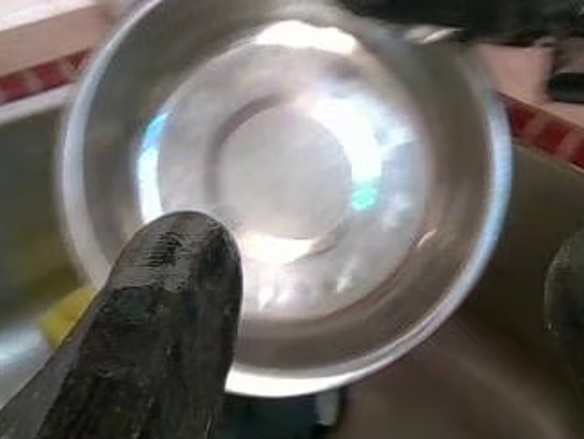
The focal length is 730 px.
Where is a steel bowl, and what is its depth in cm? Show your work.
Position in the image: (347, 147)
Opposite edges: (113, 34), (455, 306)
Size in the image = sqrt((455 - 113)**2 + (306 - 34)**2) = 437 px
Real size ~ 14.1 cm
Depth = focal length * real size / size in the image = 730 * 14.1 / 437 = 23.6 cm
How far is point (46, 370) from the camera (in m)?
0.069
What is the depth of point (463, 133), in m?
0.241
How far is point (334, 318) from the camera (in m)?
0.242
